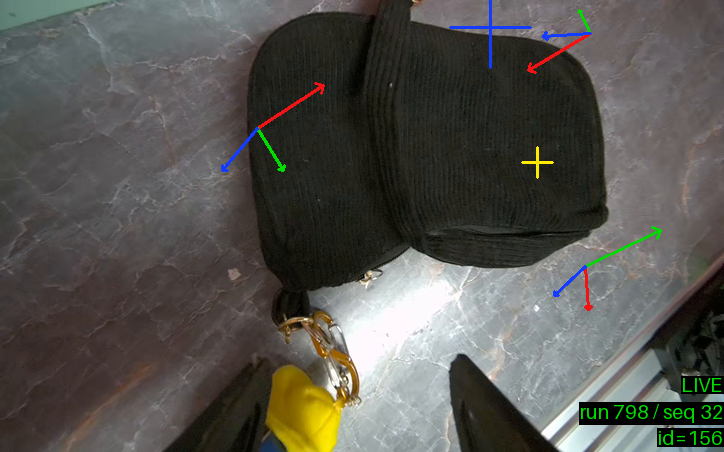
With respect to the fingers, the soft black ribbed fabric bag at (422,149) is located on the right.
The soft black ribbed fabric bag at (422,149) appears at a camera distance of 16 cm.
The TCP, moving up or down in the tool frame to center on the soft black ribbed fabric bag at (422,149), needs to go 5 cm up.
